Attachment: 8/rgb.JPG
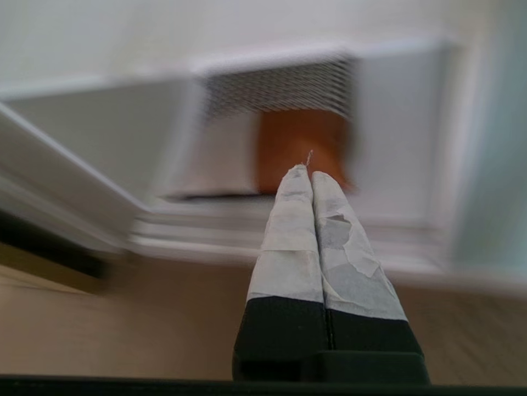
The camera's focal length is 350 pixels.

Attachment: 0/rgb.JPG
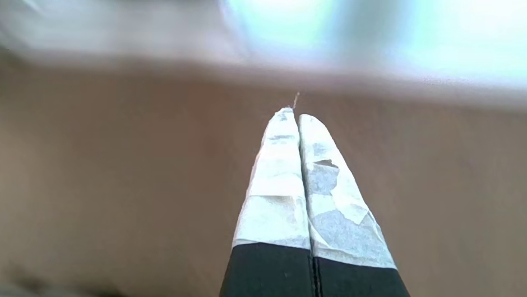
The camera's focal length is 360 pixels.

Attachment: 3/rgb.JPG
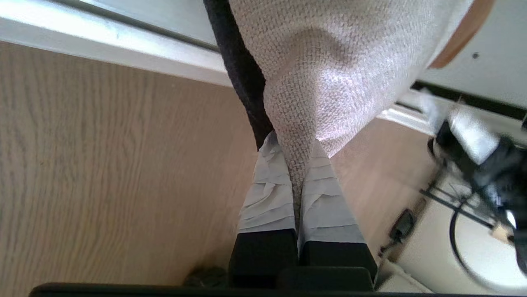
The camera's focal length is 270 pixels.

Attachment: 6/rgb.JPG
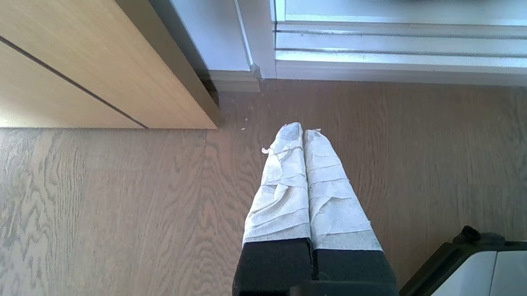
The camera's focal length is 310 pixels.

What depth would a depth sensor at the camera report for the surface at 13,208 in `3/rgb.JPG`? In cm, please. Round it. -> 25 cm
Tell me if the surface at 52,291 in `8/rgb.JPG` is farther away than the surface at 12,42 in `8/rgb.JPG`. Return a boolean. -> True
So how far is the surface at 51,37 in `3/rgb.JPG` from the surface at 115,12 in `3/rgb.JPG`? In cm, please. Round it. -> 5 cm
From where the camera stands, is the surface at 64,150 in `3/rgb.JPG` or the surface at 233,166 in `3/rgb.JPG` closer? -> The surface at 64,150 in `3/rgb.JPG`
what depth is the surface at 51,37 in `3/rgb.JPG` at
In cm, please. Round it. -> 18 cm
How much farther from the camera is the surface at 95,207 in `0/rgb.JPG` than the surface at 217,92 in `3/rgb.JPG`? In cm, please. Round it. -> 37 cm
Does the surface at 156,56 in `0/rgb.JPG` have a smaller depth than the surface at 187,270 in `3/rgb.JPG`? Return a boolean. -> False
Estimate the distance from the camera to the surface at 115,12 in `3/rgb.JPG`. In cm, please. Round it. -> 20 cm
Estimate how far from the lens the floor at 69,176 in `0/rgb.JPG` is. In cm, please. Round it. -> 77 cm
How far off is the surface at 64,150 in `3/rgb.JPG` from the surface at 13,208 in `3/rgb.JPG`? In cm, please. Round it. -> 7 cm
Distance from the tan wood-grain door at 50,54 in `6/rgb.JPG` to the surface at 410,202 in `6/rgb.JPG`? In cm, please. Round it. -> 64 cm
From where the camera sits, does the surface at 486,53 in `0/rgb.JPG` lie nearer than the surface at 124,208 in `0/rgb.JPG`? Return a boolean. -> True
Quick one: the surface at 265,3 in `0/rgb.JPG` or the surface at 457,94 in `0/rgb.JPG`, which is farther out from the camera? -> The surface at 457,94 in `0/rgb.JPG`
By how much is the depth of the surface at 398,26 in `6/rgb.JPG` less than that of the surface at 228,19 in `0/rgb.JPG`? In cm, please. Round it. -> 17 cm
